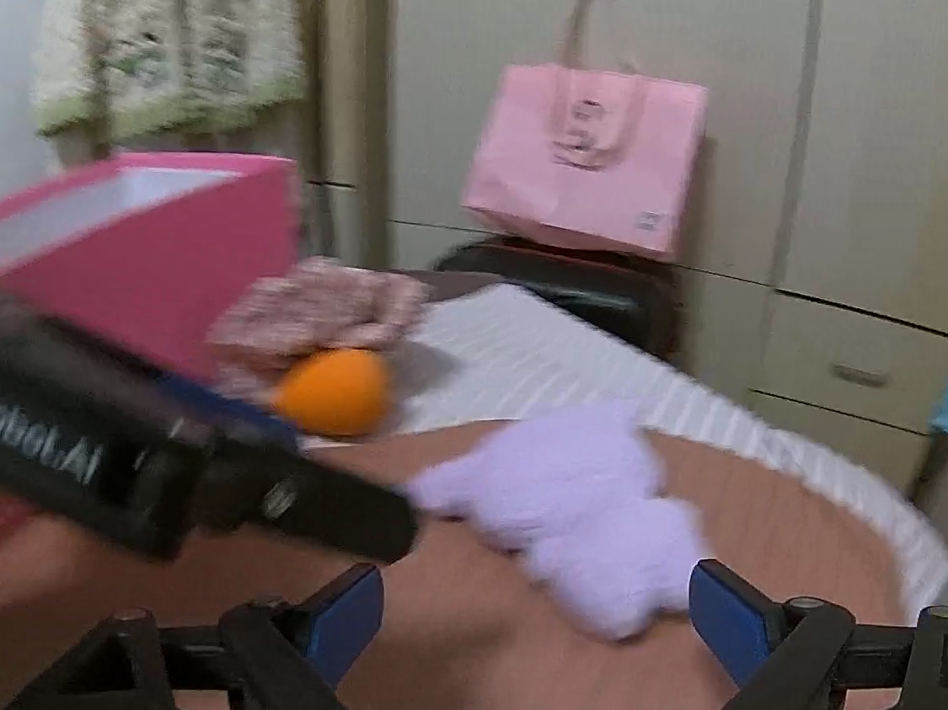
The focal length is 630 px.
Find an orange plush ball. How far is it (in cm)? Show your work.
Pixel: (336, 393)
Edges: (332, 350), (332, 436)
Span in pixels = 436 - 350 = 86 px
Actual span: about 3.9 cm
Depth = focal length * actual span / span in pixels = 630 * 3.9 / 86 = 28.6 cm
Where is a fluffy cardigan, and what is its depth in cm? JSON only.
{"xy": [172, 24], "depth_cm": 80.9}
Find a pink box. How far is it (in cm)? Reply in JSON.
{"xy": [139, 248], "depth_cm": 24.3}
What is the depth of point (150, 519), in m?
0.077
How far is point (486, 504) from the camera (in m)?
0.221
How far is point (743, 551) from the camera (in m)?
0.244
